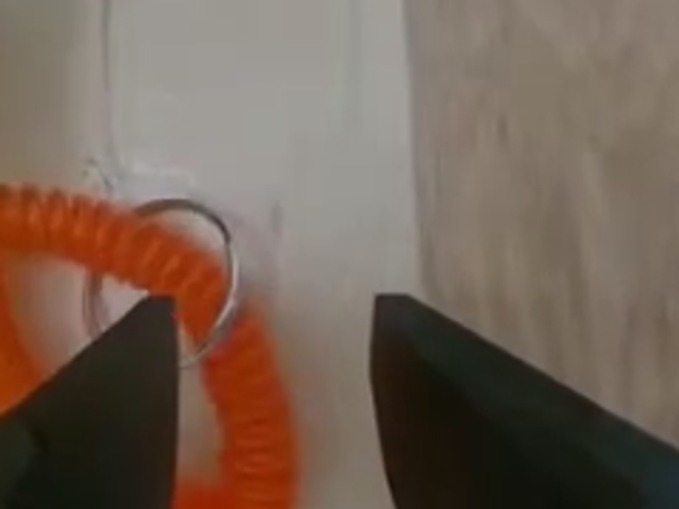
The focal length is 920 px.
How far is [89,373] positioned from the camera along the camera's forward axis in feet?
0.27

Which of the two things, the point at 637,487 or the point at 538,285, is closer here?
the point at 637,487

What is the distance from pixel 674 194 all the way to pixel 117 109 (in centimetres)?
7.7

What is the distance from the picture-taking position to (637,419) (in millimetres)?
128

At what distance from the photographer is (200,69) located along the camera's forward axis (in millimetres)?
130

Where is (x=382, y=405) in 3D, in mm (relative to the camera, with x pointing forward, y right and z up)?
(104, 4, -16)

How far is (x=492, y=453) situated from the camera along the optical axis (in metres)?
0.08

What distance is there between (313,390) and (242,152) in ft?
0.11

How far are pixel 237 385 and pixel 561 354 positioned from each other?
43mm

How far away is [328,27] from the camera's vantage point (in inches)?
5.10

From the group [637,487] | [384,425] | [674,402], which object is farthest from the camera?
[674,402]

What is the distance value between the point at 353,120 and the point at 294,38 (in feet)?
0.05

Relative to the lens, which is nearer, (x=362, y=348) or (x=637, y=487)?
(x=637, y=487)

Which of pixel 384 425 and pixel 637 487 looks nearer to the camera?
pixel 637 487

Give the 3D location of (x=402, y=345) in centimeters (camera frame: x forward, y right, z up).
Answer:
(9.6, 0.6, -0.9)

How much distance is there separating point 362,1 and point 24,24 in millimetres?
50

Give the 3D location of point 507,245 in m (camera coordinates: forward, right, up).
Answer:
(0.128, 0.022, 0.001)

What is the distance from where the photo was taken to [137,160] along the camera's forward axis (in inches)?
5.11

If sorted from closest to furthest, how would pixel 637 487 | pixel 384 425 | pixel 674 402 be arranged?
pixel 637 487 → pixel 384 425 → pixel 674 402

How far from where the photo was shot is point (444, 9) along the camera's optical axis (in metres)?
0.13

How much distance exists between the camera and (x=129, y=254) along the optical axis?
12.6cm

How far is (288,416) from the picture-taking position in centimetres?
12.6

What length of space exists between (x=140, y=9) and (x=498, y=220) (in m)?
0.06
